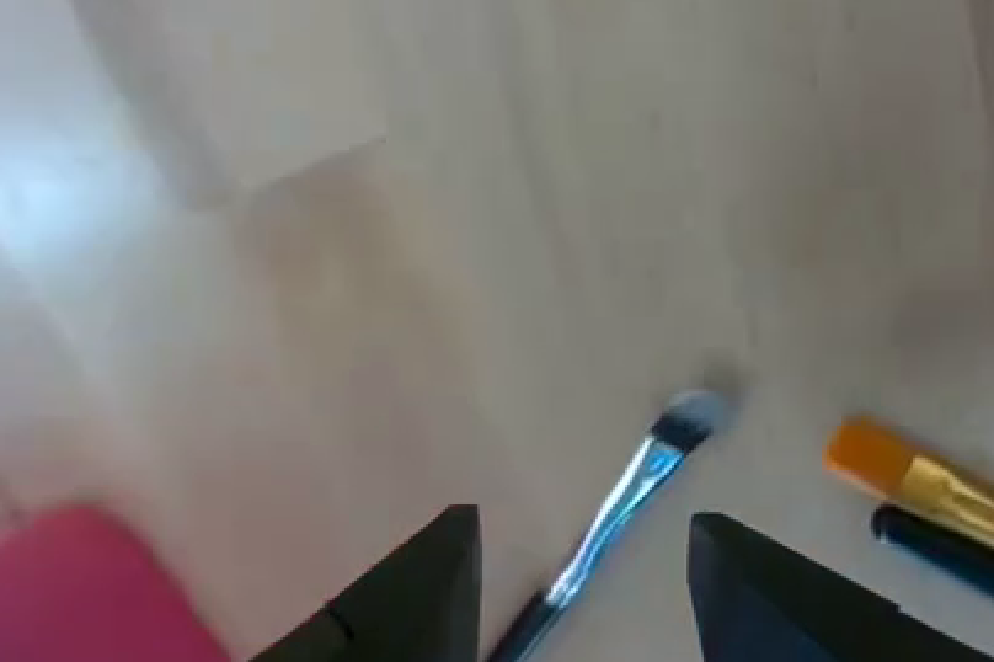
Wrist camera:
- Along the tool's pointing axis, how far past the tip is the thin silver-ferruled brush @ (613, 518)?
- around 0.025 m
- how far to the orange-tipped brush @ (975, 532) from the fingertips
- around 0.059 m
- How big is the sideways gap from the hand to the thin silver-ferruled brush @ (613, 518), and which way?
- right 0.007 m
